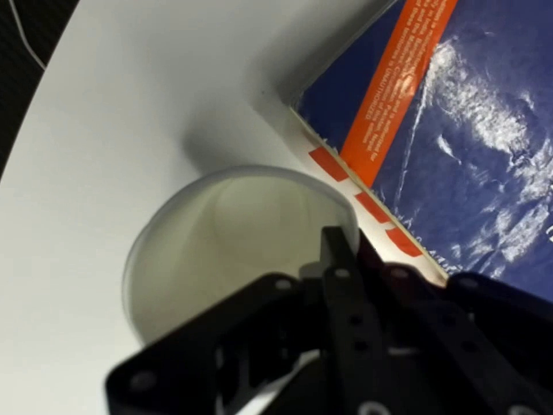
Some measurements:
The paper cup seen at (227, 242) is at a depth of 24.9 cm.
Point (333, 295) lies at roughly 11.2 cm from the camera.
The direct distance between the paper cup seen at (227, 242) and point (292, 140) works out to 8.3 cm.
Between point (443, 100) and point (74, 135), the more distant from the lens is point (74, 135).
